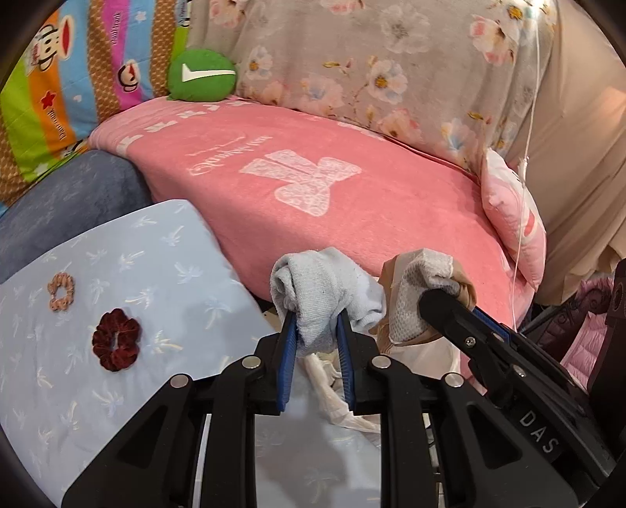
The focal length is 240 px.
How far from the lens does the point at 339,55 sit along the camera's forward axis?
67.3 centimetres

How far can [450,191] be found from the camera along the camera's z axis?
25.43 inches

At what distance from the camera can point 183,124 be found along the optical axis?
24.43 inches

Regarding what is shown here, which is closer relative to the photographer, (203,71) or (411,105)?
(411,105)

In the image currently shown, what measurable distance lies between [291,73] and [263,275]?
34.17 inches

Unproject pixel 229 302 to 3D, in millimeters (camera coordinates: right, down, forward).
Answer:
(-127, 67, 321)

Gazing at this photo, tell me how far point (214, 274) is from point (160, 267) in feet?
0.31

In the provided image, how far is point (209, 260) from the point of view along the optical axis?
363mm

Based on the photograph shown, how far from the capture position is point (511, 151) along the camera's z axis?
0.61 m

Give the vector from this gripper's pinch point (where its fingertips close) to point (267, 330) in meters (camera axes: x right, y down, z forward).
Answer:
(-0.069, 0.065, 0.177)

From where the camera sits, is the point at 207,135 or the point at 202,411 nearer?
the point at 202,411

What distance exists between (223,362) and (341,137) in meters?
0.74

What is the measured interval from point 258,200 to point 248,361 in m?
0.38

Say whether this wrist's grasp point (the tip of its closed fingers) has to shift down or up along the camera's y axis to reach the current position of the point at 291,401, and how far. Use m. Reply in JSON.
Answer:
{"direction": "down", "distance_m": 0.139}

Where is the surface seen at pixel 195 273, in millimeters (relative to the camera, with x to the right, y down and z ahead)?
(-191, 28, 338)

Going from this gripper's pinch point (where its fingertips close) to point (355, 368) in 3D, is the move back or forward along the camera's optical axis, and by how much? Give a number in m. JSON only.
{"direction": "back", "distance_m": 0.054}

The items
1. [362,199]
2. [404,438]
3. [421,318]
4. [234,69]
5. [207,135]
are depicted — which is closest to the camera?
[404,438]

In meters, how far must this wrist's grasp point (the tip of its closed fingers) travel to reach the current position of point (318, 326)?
0.02

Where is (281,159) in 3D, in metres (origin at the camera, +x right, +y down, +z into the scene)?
(-0.089, -0.233, 0.547)

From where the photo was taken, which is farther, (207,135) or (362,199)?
(207,135)

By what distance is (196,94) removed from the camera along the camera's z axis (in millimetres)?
825

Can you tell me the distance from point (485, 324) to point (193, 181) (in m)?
0.53

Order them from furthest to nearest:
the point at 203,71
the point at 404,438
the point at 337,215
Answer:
the point at 203,71 > the point at 337,215 > the point at 404,438

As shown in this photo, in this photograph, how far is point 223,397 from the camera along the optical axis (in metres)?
0.06

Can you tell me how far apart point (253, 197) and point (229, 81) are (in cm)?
91.3

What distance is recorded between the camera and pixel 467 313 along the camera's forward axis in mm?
100

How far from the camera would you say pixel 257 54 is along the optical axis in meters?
0.76
